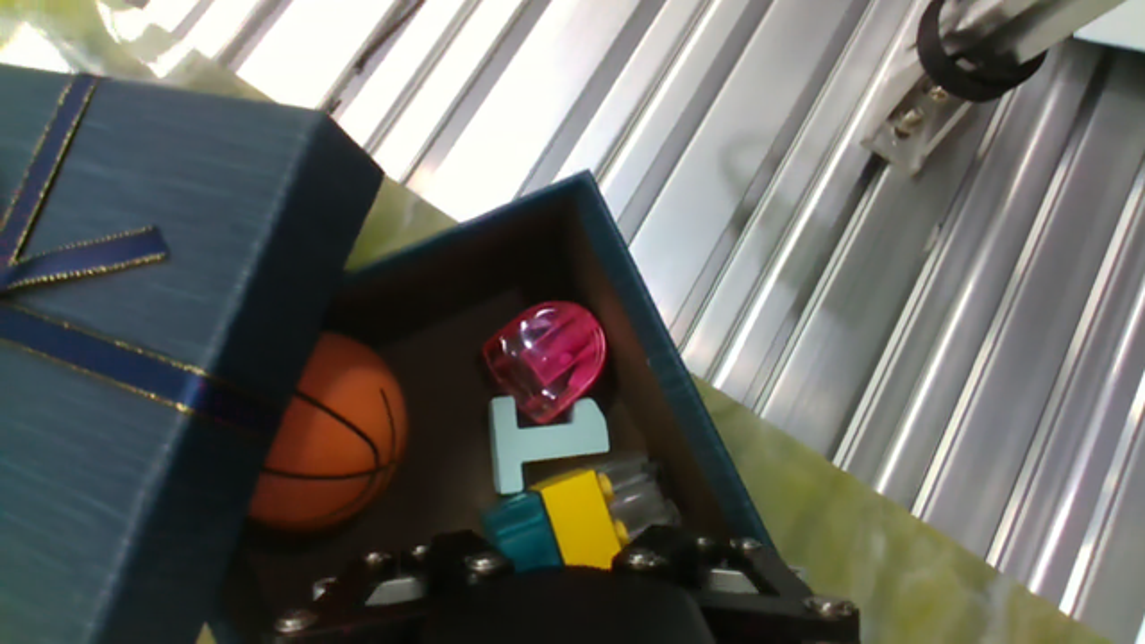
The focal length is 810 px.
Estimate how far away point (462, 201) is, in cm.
31.2
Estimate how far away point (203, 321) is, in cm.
19.2
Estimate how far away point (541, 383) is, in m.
0.28
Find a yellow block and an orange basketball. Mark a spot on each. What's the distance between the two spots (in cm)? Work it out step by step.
Yellow block: at (575, 492), depth: about 26.4 cm
Orange basketball: at (340, 440), depth: about 23.0 cm
Difference in the image plane: about 7.0 cm
Depth difference = 26.4 - 23.0 = 3.4 cm
Straight-line distance = sqrt(difference in the image plane^2 + depth difference^2) = sqrt(7.0^2 + 3.4^2) = 7.8 cm
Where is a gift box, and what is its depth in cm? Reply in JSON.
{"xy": [188, 197], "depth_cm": 20.5}
